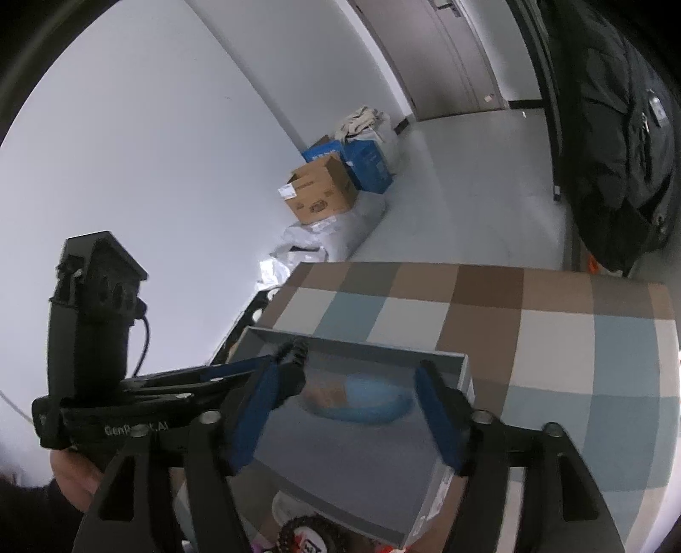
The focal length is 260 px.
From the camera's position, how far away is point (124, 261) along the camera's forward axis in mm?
127

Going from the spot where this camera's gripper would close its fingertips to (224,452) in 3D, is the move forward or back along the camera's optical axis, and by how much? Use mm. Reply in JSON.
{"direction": "back", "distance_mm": 71}

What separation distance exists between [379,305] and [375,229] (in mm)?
912

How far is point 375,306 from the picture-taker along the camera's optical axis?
250 mm

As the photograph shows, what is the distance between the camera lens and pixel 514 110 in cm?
136.4

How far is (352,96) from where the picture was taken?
142.0 centimetres

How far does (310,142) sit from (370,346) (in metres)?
1.406

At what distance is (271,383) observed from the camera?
101 mm

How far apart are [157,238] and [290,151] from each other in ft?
2.440

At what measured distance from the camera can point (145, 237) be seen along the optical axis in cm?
71.1

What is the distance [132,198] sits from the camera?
641mm

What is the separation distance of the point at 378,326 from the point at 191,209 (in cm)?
93.3

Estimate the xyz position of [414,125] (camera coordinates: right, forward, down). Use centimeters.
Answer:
(58.9, 192.7, -151.9)

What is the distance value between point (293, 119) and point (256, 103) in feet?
0.817

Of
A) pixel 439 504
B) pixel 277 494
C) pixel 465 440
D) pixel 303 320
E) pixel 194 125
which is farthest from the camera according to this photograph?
pixel 194 125

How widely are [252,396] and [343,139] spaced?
1.383 m

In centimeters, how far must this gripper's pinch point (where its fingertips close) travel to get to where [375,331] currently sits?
10.5

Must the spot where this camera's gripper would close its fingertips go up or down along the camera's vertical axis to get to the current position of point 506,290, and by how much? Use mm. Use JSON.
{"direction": "up", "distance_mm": 41}

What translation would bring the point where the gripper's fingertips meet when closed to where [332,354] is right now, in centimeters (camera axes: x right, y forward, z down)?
(-1.2, 5.4, 0.6)

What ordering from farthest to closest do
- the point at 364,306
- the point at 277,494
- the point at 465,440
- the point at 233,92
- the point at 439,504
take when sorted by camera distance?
1. the point at 233,92
2. the point at 364,306
3. the point at 277,494
4. the point at 439,504
5. the point at 465,440

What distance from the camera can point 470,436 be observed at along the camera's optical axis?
0.063 m

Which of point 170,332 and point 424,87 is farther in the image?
point 424,87

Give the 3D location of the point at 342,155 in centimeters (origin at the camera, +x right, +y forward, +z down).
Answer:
(-2.6, 107.2, -63.8)

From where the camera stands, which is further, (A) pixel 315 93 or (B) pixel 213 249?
(A) pixel 315 93

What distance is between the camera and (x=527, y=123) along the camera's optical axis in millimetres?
1159

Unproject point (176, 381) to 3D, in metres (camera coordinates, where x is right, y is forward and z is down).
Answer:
(-0.118, 0.146, 0.059)
